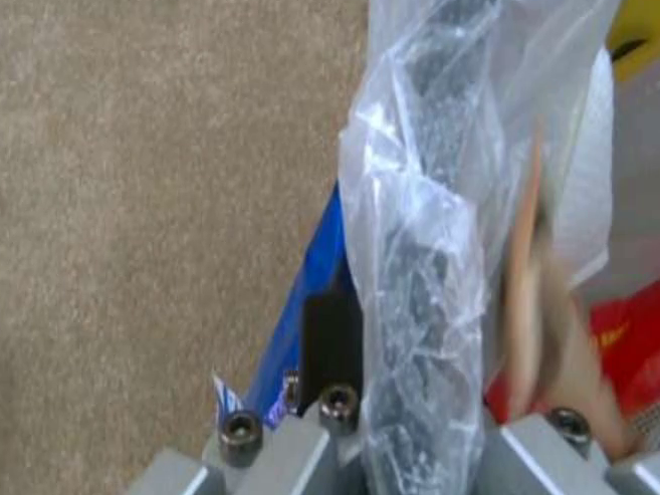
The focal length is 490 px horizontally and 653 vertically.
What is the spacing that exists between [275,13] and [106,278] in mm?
263

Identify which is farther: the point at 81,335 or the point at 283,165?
the point at 283,165

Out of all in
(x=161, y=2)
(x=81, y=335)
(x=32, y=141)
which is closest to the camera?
(x=81, y=335)

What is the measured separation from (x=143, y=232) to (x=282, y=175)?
0.434 feet

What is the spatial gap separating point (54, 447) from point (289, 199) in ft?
0.825

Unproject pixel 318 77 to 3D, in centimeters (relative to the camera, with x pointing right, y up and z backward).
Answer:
(-1.1, 12.7, -49.7)

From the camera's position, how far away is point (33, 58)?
487 mm

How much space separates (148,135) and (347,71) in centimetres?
19.9

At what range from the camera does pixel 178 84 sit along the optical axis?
0.486m

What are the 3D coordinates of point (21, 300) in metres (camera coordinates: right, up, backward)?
(-0.264, -0.034, -0.411)

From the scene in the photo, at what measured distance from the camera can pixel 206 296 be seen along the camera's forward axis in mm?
424

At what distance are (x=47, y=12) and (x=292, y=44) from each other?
0.253 metres

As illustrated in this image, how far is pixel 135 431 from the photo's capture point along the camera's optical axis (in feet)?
1.274

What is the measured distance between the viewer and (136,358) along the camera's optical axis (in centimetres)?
40.4

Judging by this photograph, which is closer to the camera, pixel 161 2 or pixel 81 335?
pixel 81 335

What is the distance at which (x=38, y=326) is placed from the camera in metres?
0.406

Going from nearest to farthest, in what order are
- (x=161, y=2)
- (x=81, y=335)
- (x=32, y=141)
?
(x=81, y=335) → (x=32, y=141) → (x=161, y=2)

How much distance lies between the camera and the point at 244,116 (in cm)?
47.9

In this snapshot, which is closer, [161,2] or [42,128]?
[42,128]

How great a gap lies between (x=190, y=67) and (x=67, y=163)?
135mm

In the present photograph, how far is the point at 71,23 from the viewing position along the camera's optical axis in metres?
0.502

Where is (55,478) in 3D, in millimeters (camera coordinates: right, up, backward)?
(-218, -138, -376)

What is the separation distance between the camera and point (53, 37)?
0.496 m
